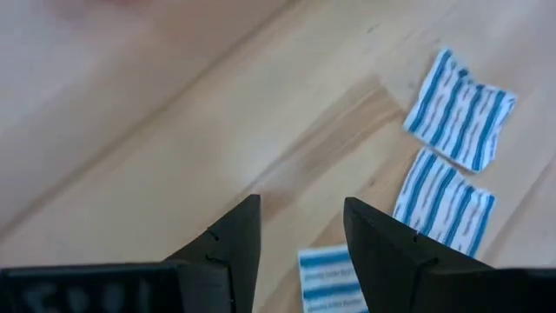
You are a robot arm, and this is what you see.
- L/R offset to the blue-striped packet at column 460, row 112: right by 10cm
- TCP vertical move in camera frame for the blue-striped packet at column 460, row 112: up
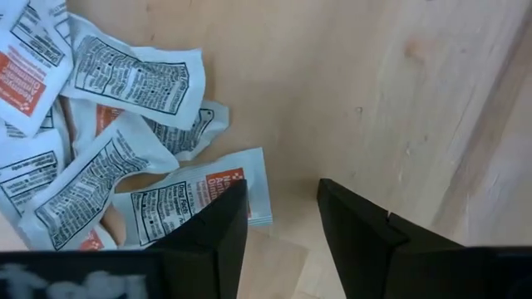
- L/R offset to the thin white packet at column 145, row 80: left by 5cm
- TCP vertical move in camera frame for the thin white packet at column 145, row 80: up
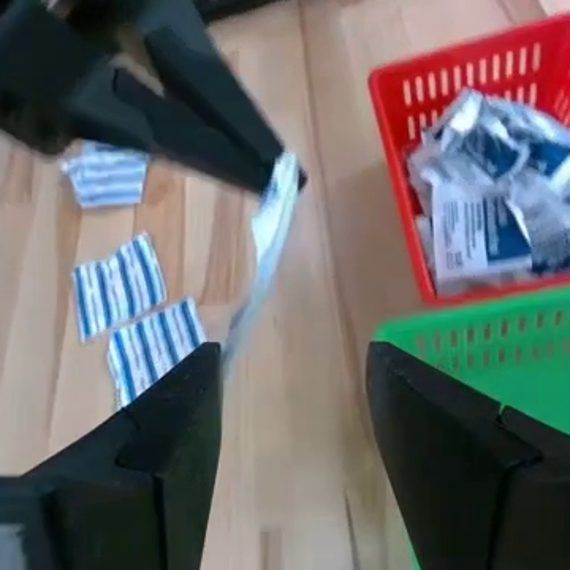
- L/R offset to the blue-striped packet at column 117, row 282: left by 11cm
